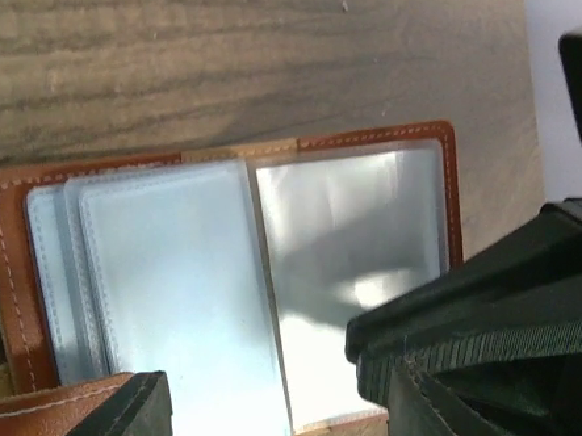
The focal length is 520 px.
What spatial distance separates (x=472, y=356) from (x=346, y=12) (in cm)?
17.6

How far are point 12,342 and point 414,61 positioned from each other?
0.272 metres

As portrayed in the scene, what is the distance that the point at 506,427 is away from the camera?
0.142 m

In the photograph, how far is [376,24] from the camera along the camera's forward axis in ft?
0.885

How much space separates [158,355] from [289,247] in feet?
0.190

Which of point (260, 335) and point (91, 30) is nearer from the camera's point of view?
point (91, 30)

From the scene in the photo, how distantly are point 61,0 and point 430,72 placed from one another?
25.6cm

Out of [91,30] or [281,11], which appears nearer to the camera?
[91,30]

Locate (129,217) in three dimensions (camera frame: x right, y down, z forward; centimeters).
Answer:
(-3.9, 0.0, 12.4)

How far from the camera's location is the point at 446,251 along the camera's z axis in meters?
0.177

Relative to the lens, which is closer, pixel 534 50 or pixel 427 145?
pixel 427 145

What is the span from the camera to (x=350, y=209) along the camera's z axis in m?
0.171

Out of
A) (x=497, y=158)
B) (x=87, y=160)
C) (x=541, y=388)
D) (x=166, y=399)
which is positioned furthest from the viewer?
(x=497, y=158)

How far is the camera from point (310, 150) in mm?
169

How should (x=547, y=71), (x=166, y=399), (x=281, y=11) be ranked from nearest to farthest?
(x=166, y=399) < (x=281, y=11) < (x=547, y=71)

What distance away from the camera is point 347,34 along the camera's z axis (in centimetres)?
24.3

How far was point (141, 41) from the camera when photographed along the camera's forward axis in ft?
0.474

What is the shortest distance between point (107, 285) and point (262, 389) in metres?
0.064

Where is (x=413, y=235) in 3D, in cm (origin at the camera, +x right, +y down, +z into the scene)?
(4.1, 0.6, 17.4)

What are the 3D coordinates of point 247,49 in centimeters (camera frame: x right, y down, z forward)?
(-1.6, -6.0, 18.3)

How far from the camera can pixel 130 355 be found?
0.403 feet

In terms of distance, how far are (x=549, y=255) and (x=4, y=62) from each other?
6.02 inches

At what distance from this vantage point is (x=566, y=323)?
122mm
